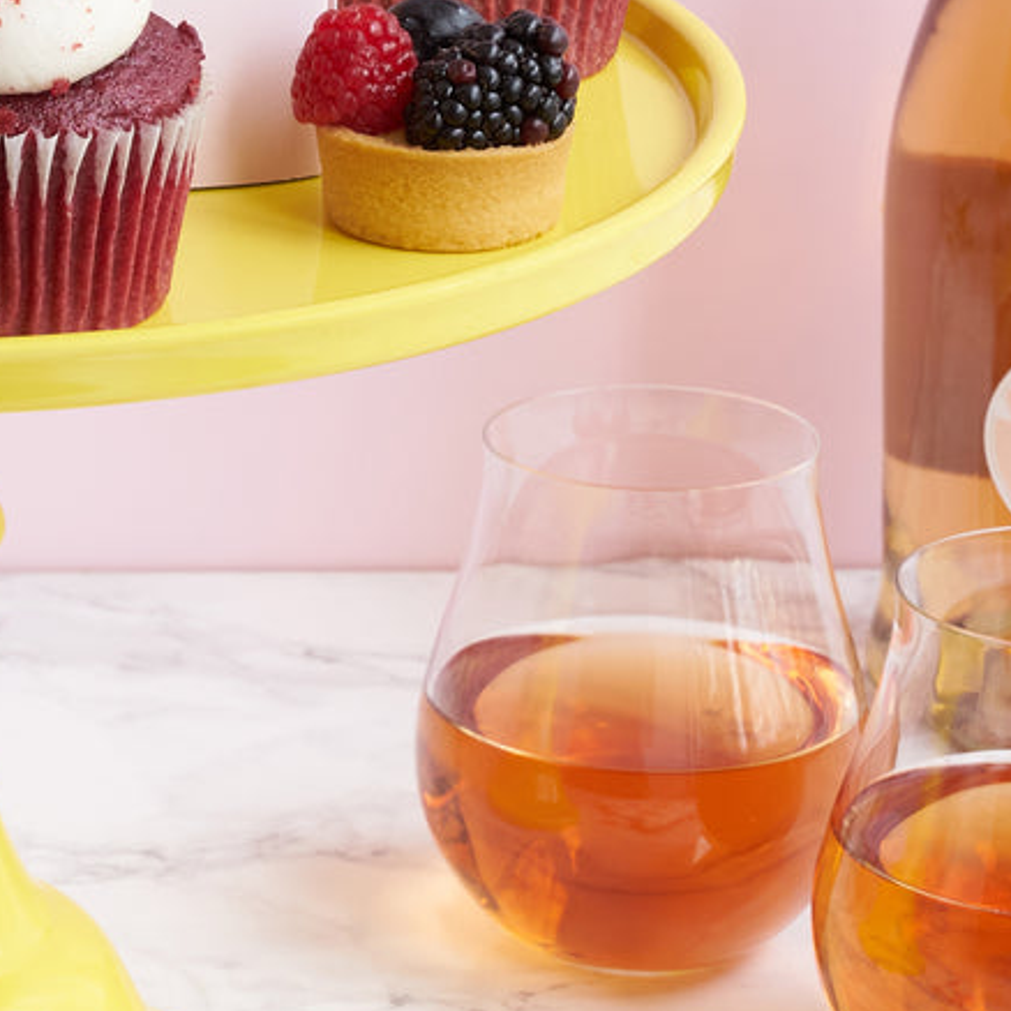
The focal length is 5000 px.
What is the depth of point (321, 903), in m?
0.99
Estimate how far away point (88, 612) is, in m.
1.16
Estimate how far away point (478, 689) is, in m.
0.95
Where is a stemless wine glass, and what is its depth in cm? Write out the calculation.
Pixel: (640, 682)
Edge pixels: (619, 972), (658, 391)
Span in the image = √((658 - 619)² + (972 - 391)²) = 582 px
True span ≈ 10.9 cm
Distance = focal length · true span / span in the image = 5000 · 10.9 / 582 = 93.6 cm
